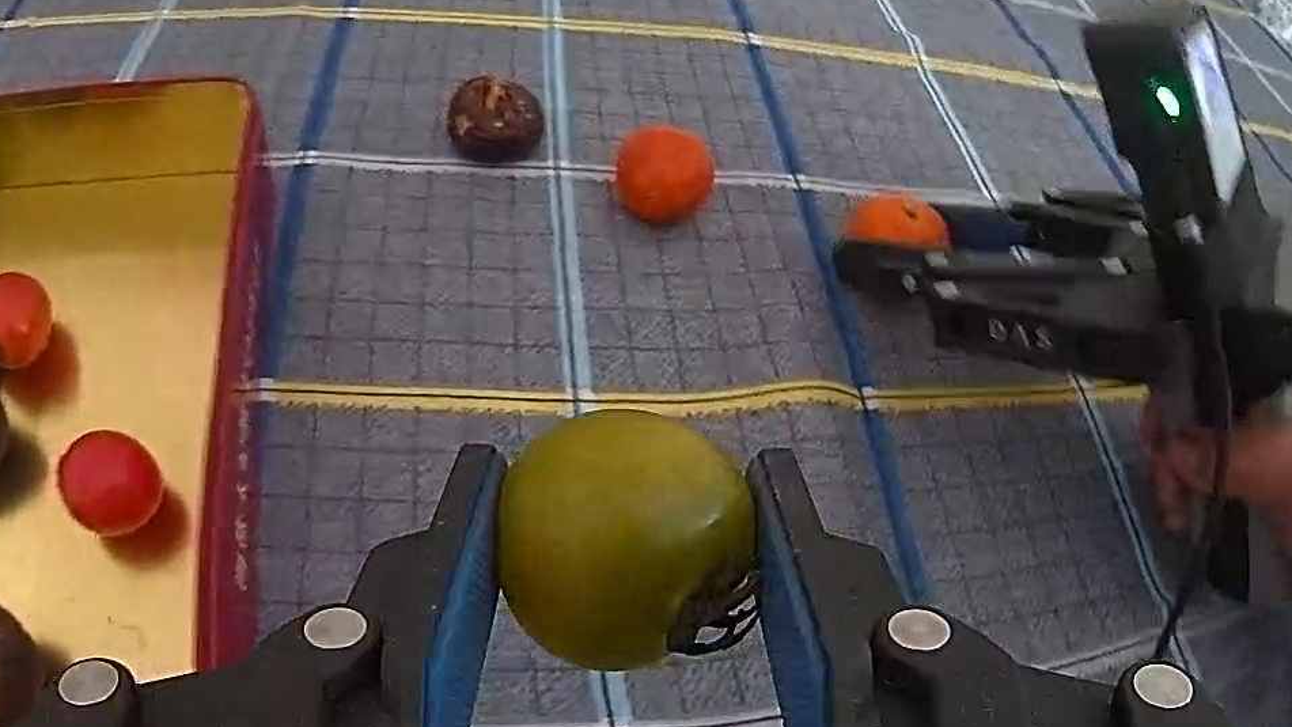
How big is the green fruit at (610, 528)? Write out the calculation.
True size: about 2.9 cm
Edge pixels: (527, 446), (688, 604)
Apparent size = sqrt((688 - 527)^2 + (604 - 446)^2) = 226 px
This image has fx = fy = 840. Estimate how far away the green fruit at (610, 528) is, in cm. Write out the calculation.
Distance = focal length * true size / apparent size = 840 * 2.9 / 226 = 10.8 cm
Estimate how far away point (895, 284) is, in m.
0.292
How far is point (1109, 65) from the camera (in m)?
0.199
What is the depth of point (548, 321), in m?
0.287
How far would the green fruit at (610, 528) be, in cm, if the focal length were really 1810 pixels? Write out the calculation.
Distance = focal length * true size / apparent size = 1810 * 2.9 / 226 = 23.2 cm
